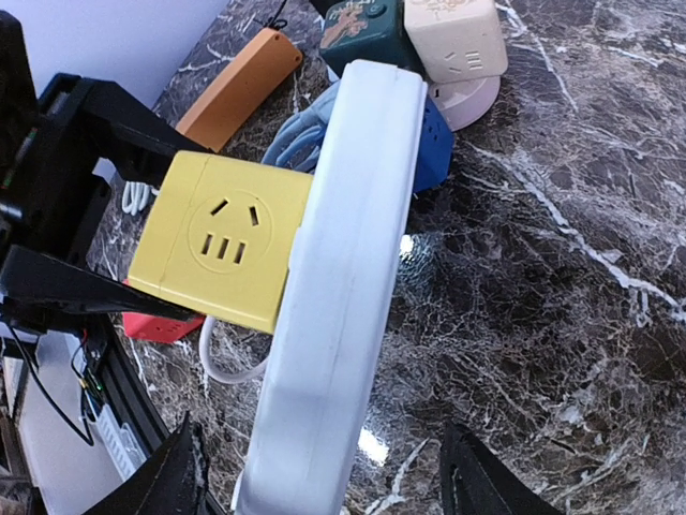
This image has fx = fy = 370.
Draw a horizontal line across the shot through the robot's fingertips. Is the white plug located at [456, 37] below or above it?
The white plug located at [456, 37] appears above the robot's fingertips in the shot.
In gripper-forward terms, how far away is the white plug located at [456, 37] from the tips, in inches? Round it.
Around 6 in to go.
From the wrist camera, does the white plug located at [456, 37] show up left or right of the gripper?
Hmm, right.
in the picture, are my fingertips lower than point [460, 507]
No.
